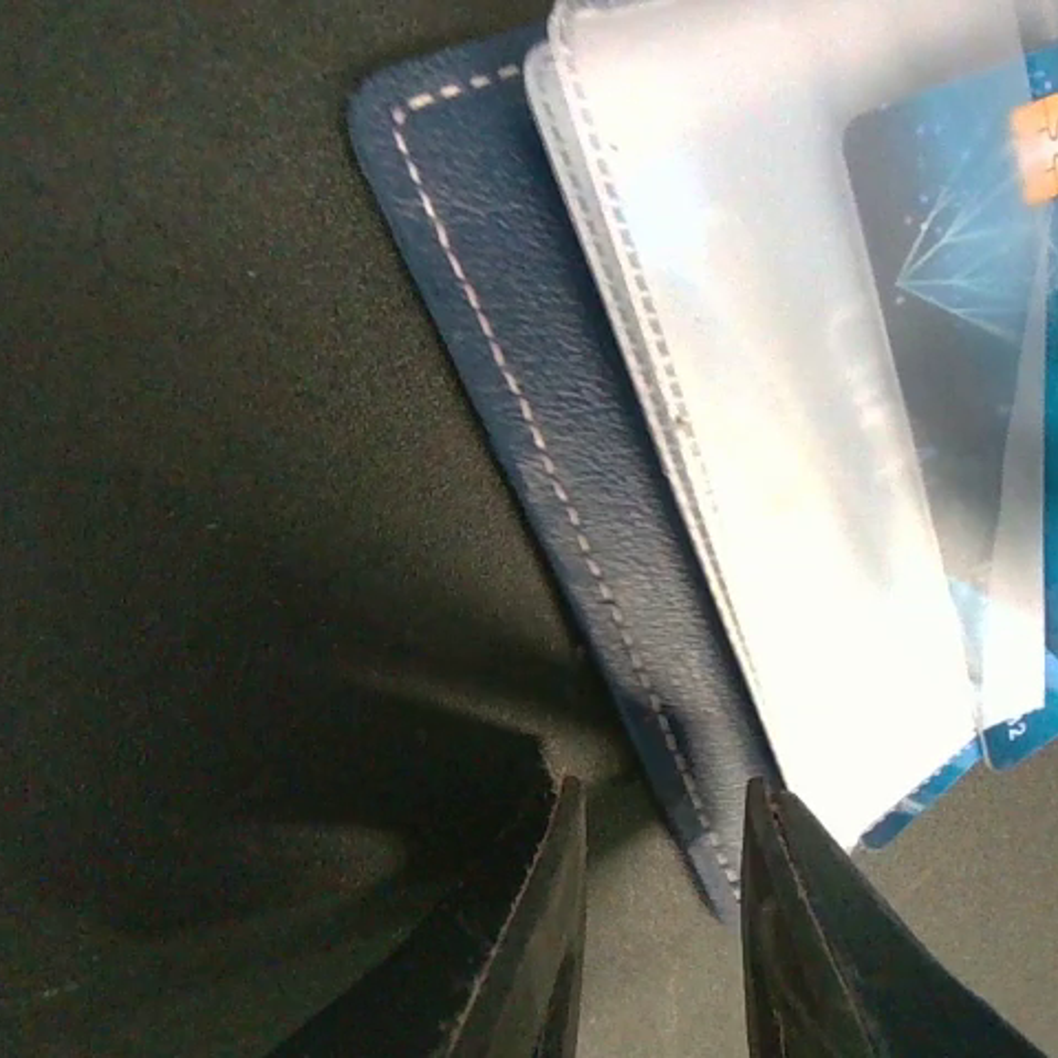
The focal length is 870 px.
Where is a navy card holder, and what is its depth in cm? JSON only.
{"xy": [501, 375], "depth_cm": 8.2}
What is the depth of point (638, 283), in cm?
7.9
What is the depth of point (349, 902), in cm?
8.8
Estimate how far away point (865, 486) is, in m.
0.10
